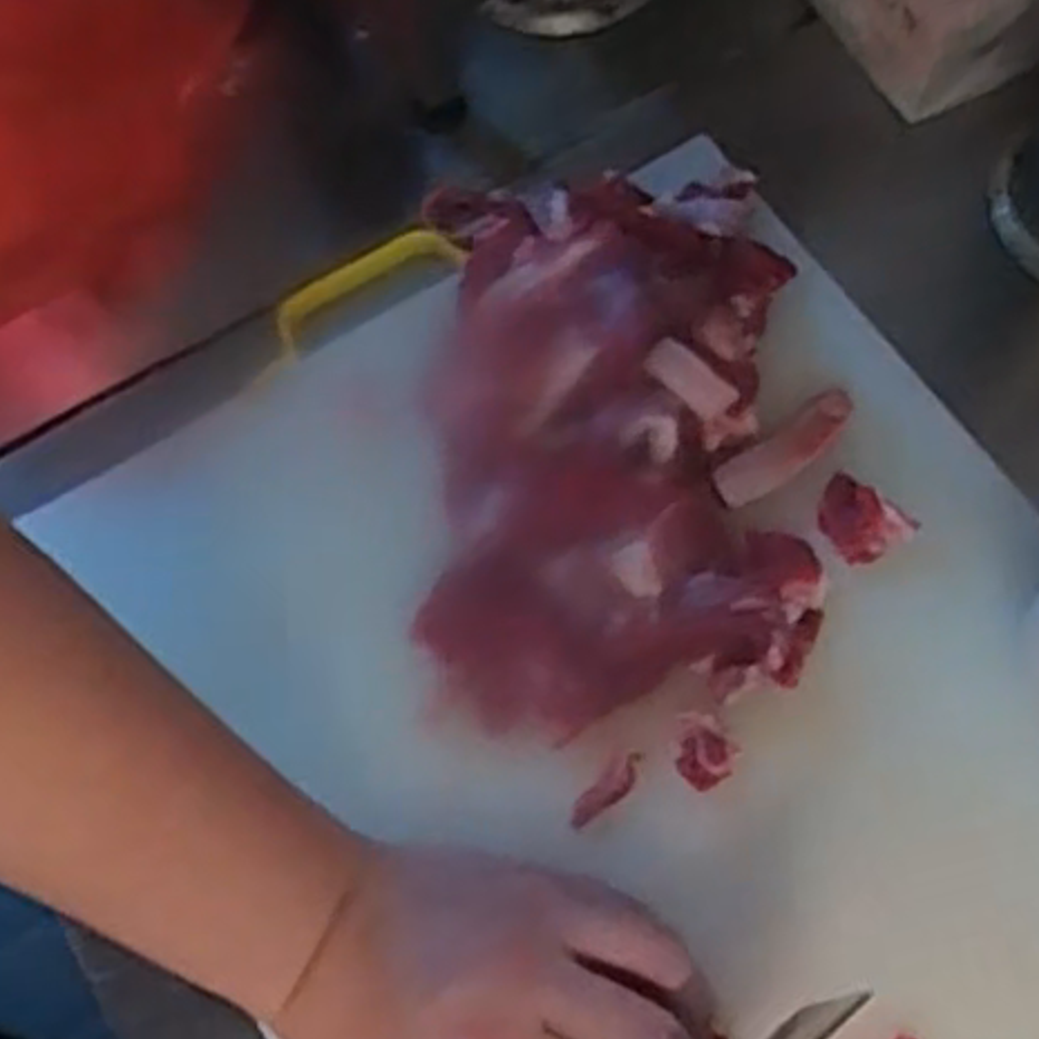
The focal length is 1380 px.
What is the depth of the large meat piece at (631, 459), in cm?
54.6
